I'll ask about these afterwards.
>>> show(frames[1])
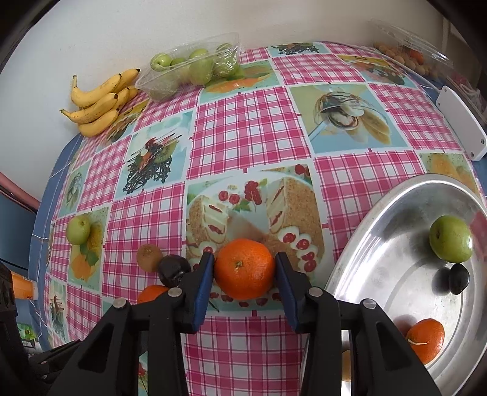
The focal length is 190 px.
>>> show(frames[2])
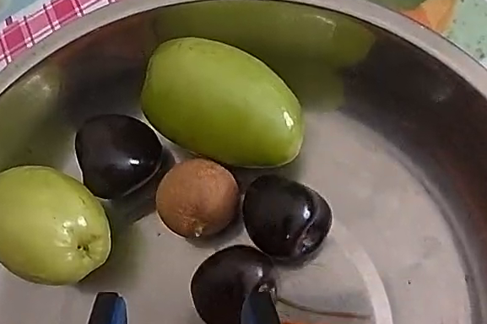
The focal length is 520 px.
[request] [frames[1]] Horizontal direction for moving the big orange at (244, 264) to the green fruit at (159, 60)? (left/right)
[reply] left
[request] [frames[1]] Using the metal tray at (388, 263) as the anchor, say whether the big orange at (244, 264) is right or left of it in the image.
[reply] left
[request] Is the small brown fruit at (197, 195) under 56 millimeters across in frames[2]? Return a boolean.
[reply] true
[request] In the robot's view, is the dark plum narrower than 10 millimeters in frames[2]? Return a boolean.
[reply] false
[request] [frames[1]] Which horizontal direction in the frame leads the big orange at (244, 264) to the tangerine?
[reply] left
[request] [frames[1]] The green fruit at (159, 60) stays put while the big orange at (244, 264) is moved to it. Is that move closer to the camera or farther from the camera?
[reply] farther
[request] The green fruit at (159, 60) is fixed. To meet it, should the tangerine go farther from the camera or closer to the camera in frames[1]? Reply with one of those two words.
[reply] farther
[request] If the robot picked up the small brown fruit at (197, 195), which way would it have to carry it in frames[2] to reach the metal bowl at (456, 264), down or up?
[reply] down
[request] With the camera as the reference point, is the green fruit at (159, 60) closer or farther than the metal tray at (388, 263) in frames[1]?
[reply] farther
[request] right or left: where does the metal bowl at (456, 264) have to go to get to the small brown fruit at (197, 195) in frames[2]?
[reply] left
